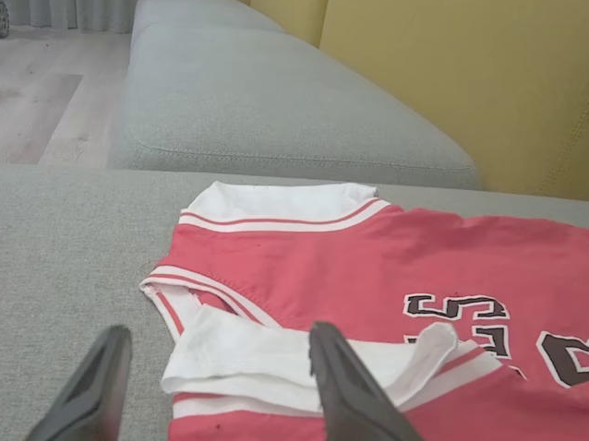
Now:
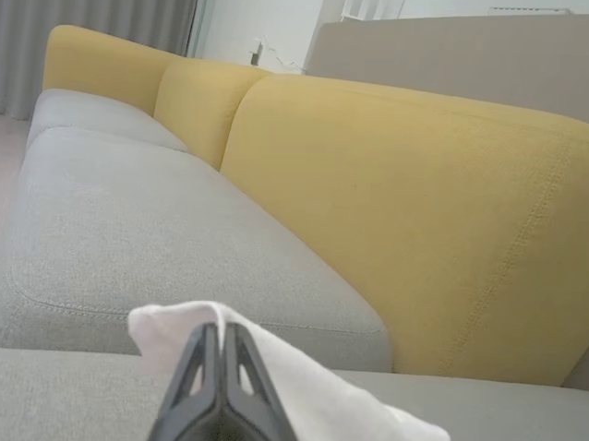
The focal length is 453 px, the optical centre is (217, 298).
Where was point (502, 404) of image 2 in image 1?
[572, 204]
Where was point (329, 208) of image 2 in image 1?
[426, 62]
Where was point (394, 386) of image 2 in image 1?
[460, 189]
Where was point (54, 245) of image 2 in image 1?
[162, 108]
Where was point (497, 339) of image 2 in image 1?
out of view
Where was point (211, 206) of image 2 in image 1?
[304, 72]
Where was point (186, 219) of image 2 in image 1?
[278, 82]
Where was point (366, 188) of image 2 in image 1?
[465, 31]
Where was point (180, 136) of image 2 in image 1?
[277, 20]
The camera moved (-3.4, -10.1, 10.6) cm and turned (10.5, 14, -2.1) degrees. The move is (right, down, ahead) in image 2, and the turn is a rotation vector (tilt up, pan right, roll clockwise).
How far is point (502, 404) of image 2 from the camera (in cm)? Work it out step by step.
In image 1: (572, 204)
Lens distortion: too large to triangulate
Depth ≈ 44.8 cm
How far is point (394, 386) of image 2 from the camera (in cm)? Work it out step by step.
In image 1: (460, 189)
Lens distortion: small
Corrected for the turn = (460, 189) rotated by (-10.5, -14, 2.1) degrees = (330, 286)
Disparity in y = 286 − 386 = -100 px
Pixels from centre = 286 − 298 = -12 px
Depth = (focal length × move down − pixels from centre × move ahead) ÷ disparity = (453 × (-10.1) − (-12) × 10.6) ÷ (-100) = (-4575.3 − (-127.2)) ÷ (-100) = -4448.1 ÷ (-100) = 44.5 cm
